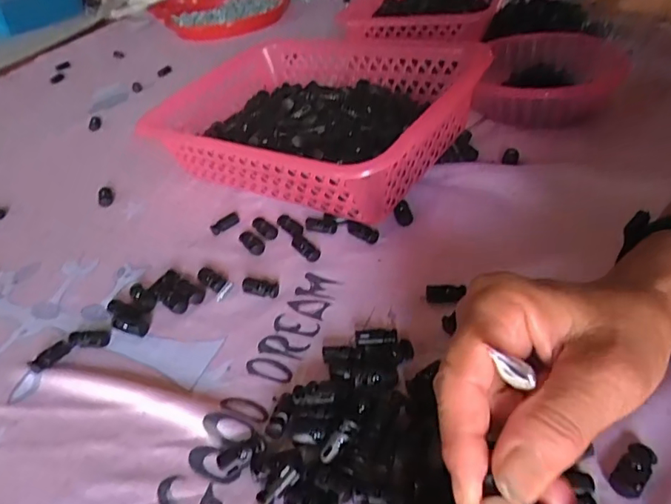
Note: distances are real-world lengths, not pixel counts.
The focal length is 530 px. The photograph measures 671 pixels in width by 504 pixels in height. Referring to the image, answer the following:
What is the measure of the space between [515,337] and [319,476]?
0.13 m

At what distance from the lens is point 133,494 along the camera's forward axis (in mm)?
290

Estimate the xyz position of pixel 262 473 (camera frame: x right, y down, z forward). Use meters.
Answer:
(-0.039, 0.119, 0.282)

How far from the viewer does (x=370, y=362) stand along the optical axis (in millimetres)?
329

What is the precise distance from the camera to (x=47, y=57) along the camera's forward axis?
0.95 meters

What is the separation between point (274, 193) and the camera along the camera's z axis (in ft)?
1.55

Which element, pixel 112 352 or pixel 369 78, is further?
pixel 369 78

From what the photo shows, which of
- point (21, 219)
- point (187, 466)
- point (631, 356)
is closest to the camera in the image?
point (631, 356)

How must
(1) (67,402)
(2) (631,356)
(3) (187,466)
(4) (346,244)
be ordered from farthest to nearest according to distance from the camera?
(4) (346,244) → (1) (67,402) → (3) (187,466) → (2) (631,356)

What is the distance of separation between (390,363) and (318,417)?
58 millimetres

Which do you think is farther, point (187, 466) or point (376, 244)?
point (376, 244)

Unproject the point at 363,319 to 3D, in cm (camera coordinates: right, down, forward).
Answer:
(1.9, 4.7, 36.8)

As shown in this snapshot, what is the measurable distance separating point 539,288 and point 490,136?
35.5 centimetres

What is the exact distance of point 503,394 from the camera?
210mm

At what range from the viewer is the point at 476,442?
19.1 cm

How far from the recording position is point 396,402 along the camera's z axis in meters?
0.30

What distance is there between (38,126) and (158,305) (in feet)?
1.64

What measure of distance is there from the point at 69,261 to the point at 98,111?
14.32 inches

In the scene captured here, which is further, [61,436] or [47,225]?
[47,225]

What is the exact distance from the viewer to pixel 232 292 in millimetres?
406

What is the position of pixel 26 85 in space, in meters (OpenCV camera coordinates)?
(-0.512, -0.275, 0.874)

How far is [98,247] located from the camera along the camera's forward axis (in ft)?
1.57

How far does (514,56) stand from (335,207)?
312 mm
